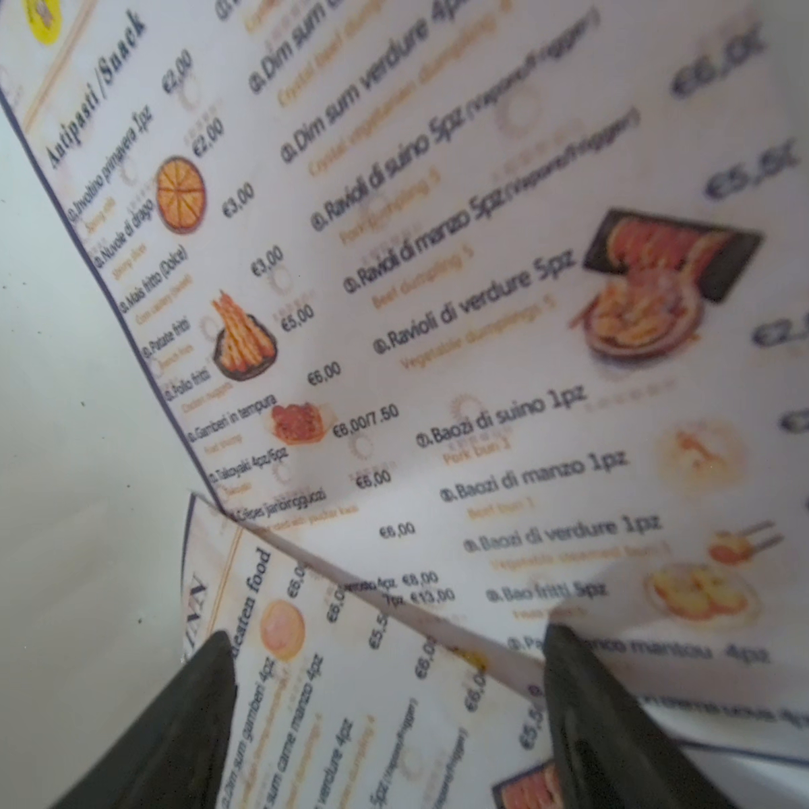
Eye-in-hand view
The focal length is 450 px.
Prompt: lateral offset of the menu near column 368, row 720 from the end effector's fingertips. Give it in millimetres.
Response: left by 7

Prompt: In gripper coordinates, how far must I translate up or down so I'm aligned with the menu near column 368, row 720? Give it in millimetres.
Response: down by 35

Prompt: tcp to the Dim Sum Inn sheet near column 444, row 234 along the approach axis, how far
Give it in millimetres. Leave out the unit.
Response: 16

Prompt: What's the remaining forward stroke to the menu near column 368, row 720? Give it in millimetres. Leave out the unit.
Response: 8

